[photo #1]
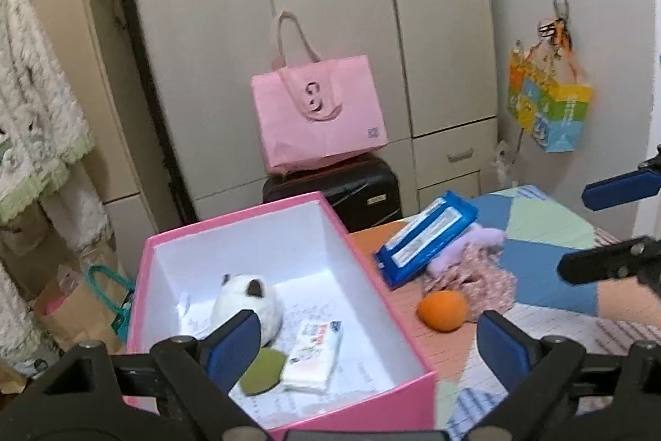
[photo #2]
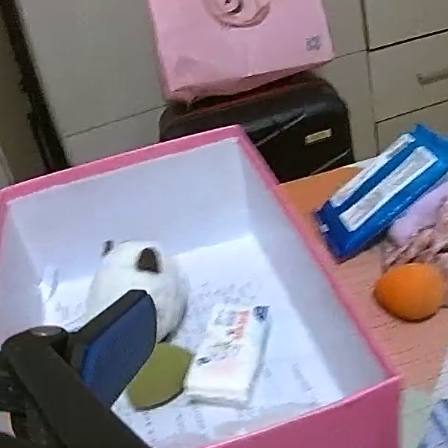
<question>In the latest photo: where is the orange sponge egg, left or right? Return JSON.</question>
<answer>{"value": "right"}</answer>
